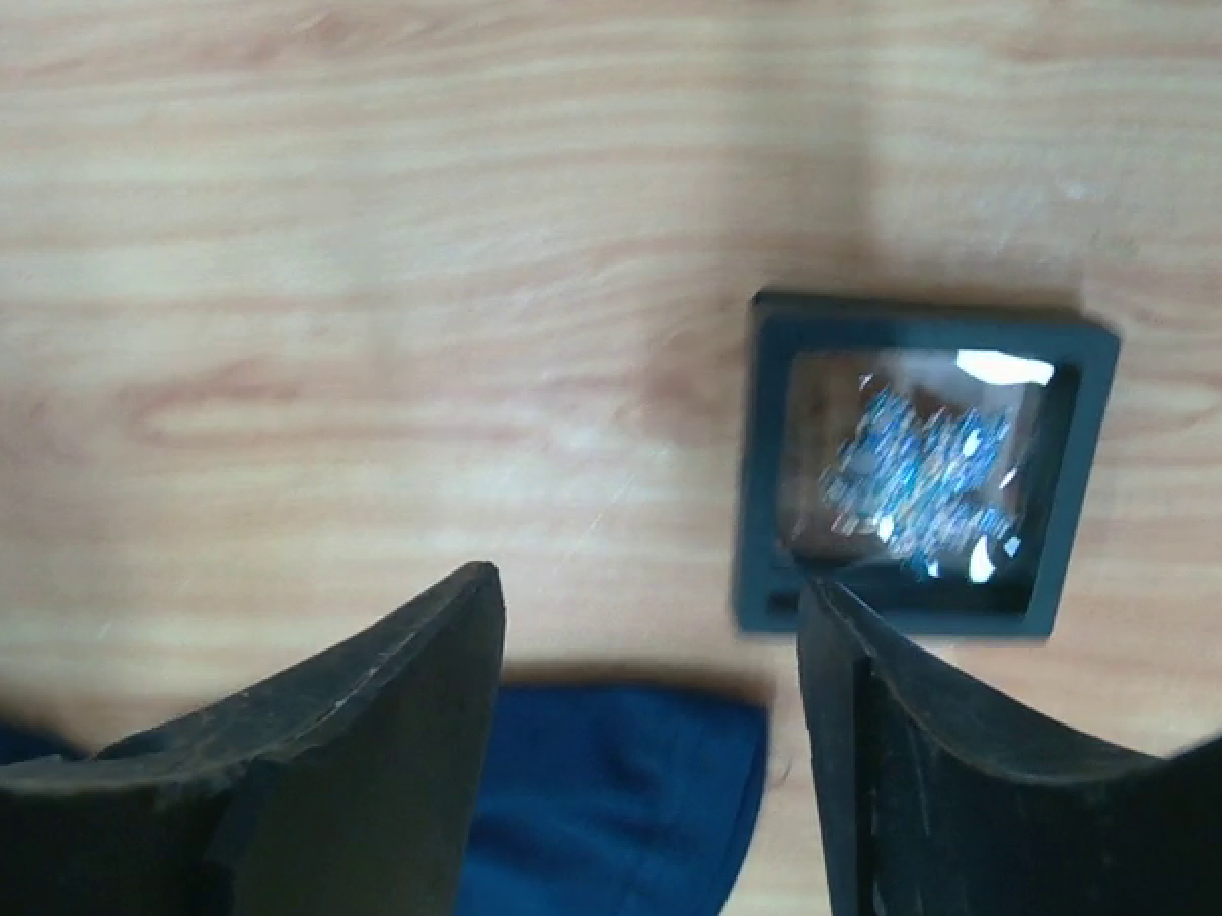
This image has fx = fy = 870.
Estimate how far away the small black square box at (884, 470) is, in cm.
17.7
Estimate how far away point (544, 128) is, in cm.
18.0
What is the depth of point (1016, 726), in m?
0.080
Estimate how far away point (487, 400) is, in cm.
20.4
